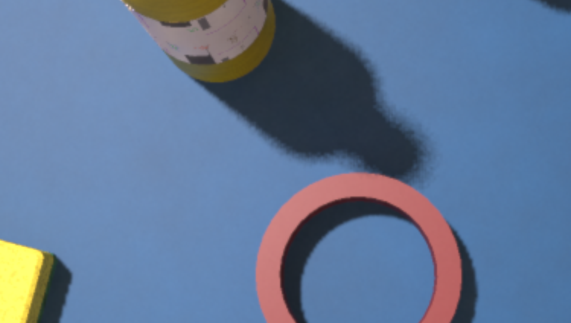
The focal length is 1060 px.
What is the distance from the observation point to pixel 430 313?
1.638 ft

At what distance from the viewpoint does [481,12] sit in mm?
541

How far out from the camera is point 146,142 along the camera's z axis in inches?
21.50

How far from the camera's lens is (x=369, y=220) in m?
0.532

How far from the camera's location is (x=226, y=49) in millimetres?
489

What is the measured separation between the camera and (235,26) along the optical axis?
46.8 cm

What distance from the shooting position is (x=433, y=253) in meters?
0.510

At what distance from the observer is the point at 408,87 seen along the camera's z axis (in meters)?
0.539
